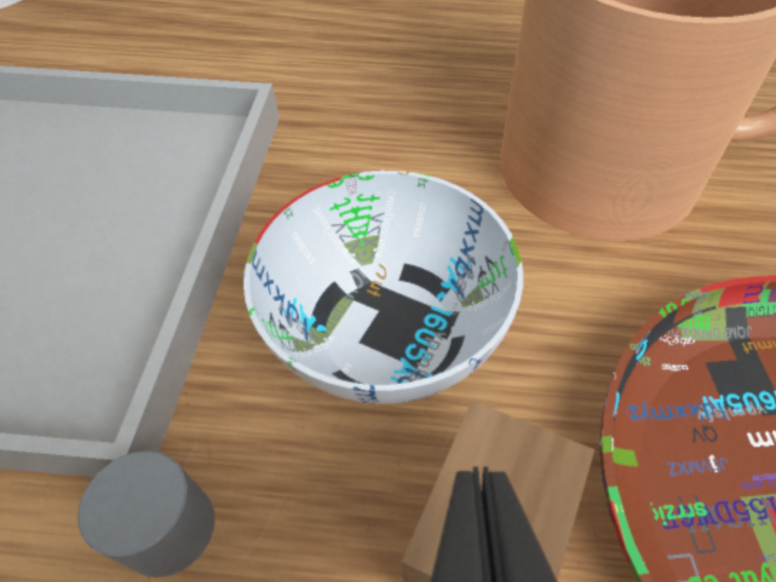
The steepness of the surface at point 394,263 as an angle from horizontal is 51 degrees.
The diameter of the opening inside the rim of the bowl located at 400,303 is 80 mm.
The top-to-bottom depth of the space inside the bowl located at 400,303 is 37 mm.
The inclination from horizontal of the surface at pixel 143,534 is 0 degrees.
